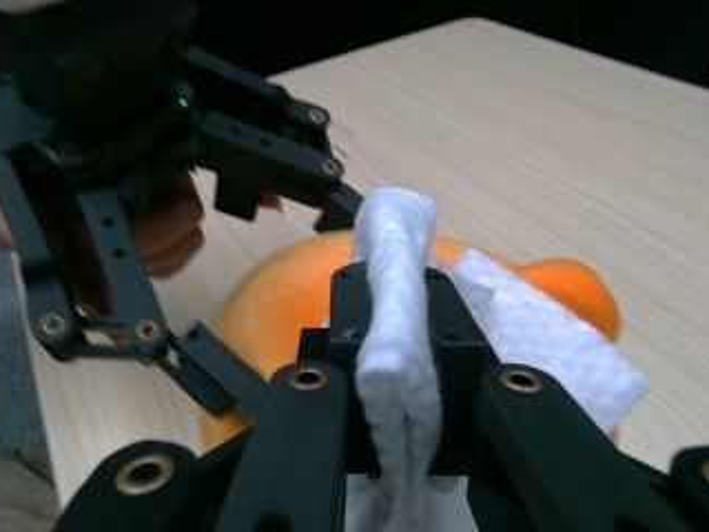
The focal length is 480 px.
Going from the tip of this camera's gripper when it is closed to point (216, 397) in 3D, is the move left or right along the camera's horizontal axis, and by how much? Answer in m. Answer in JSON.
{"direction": "left", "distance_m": 0.042}

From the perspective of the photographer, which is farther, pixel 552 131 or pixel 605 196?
pixel 552 131

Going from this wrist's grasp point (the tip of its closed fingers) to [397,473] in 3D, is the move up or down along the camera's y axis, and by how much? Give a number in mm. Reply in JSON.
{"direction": "down", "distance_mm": 26}

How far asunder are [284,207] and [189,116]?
0.678ft

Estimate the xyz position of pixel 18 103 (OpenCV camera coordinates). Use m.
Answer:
(-0.097, -0.047, 0.134)

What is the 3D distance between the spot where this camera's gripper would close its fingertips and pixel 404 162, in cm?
29.8

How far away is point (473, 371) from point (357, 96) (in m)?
0.46

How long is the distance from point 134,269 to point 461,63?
504 mm

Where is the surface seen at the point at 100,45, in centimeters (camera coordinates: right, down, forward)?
(-6.5, -5.6, 12.0)

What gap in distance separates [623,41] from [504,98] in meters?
1.18

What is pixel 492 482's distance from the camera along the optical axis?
0.07 m

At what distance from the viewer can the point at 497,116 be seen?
1.458ft

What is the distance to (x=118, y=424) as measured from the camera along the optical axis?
9.20 inches

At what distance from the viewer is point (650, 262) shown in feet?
0.98

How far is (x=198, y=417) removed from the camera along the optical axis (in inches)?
9.25

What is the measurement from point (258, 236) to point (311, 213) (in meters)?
0.04

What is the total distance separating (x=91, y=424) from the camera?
0.23 m

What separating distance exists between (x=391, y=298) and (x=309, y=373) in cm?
2.0

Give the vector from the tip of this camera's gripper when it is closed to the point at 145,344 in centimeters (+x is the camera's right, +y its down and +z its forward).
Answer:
(-5.9, 1.4, 0.9)

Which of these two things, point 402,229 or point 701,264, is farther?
point 701,264

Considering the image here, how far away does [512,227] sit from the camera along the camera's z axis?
0.33 meters

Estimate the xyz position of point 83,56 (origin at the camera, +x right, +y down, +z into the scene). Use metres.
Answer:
(-0.068, -0.052, 0.117)

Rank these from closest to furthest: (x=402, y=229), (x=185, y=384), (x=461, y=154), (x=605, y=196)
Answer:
(x=402, y=229), (x=185, y=384), (x=605, y=196), (x=461, y=154)

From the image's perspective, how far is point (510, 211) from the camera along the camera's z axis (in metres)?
0.34

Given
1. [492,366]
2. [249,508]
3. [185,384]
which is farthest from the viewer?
[185,384]

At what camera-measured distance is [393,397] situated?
71mm

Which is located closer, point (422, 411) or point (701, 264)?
point (422, 411)
